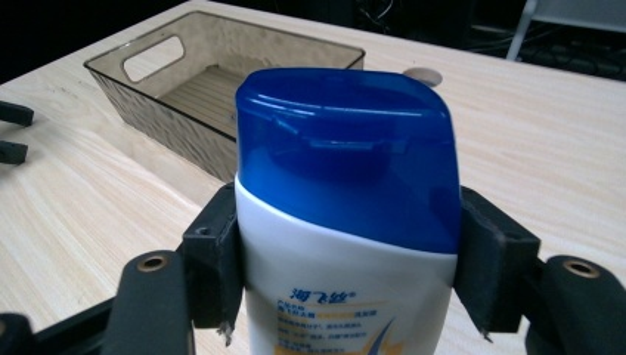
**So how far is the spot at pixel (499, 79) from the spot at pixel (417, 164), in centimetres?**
38.1 cm

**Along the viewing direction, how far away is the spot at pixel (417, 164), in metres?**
0.066 m

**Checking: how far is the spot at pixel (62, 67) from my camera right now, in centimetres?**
51.5 cm

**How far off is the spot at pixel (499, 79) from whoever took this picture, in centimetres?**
37.2 cm

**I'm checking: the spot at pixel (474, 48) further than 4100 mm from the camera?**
no

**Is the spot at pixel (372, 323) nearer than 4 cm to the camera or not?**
no

